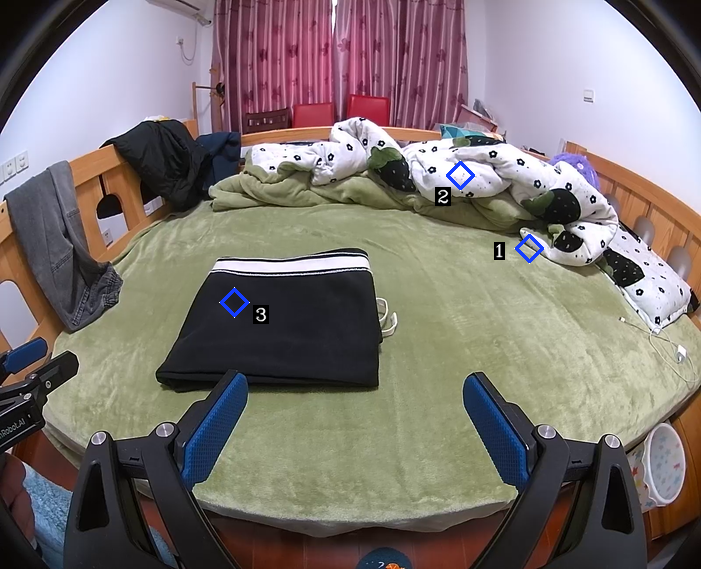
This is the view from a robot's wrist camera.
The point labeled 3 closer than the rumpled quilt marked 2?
yes
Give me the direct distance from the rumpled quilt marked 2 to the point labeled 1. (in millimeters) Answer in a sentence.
The distance separating the rumpled quilt marked 2 and the point labeled 1 is roughly 305 mm.
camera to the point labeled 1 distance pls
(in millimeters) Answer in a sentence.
The image puts the point labeled 1 at a depth of 698 mm.
